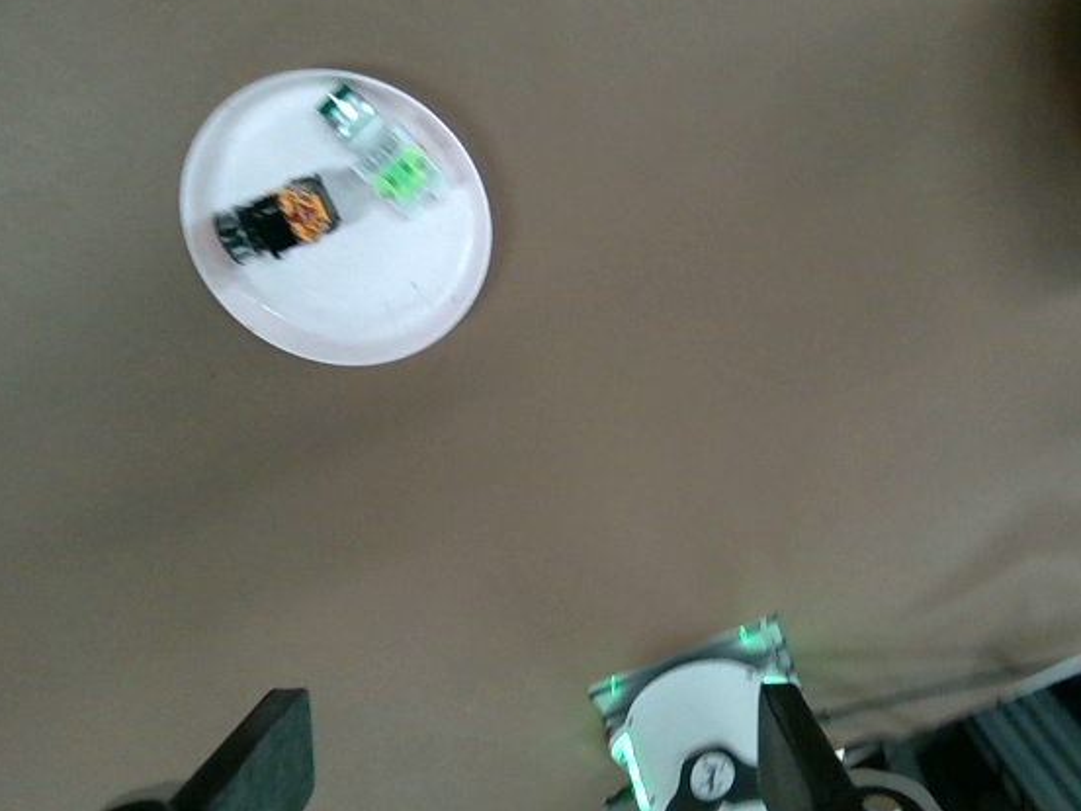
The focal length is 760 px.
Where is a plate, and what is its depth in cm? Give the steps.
Position in the image: (358, 309)
Edge pixels: (235, 319), (436, 117)
Span in the image = √((436 − 235)² + (319 − 117)²) = 285 px
Real span ≈ 18.6 cm
Distance from the camera = focal length × real span ÷ span in the image = 760 × 18.6 ÷ 285 = 49.6 cm
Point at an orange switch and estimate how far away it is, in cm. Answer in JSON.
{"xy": [280, 221], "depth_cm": 46.0}
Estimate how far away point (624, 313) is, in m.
0.546
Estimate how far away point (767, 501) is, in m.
0.647
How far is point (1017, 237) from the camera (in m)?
0.566
